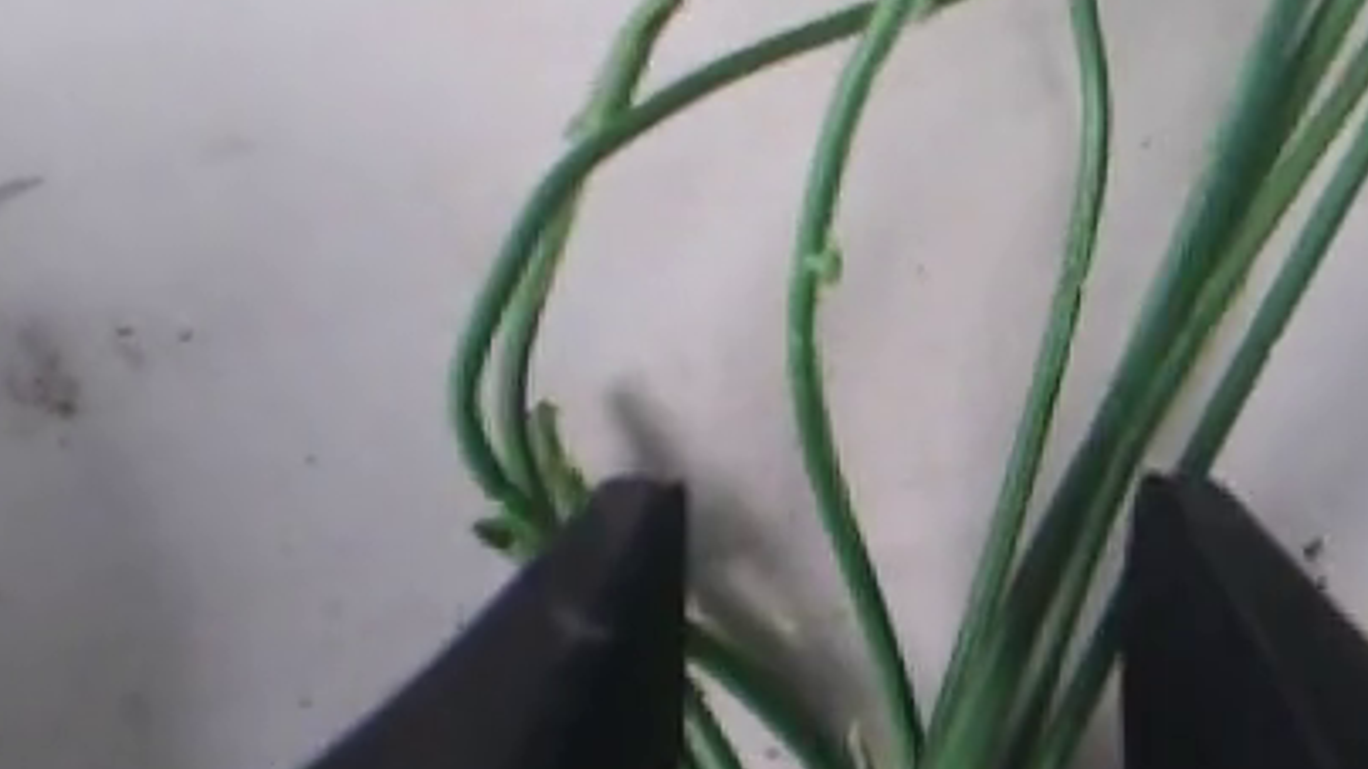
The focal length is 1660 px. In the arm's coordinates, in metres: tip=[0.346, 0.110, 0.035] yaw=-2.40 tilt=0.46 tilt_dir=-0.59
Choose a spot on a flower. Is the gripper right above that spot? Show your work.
Flower: at (1034, 431)
Going straight down, the gripper lands at: (965, 507)
Offset right in the picture ≈ 0.007 m
Offset up in the picture ≈ 0.008 m
Picture right, in the arm's axes = (cos(yaw), sin(yaw)) = (cos(-2.40), sin(-2.40)) = (-0.737, -0.675)
Picture up, in the arm's axes = (-sin(yaw), cos(yaw)) = (0.675, -0.737)
Move = offset right × picture right + offset up × picture up = 0.007 × (-0.737, -0.675) + 0.008 × (0.675, -0.737) = (0.000, -0.011) m
Goal = tip + move = (0.346, 0.110) + (0.000, -0.011) = (0.346, 0.099) m
Distance to move = √(0.000² + (-0.011)²) = 0.011 m
Lined up (within 0.02 m)? 0.011 < 0.02, so yes
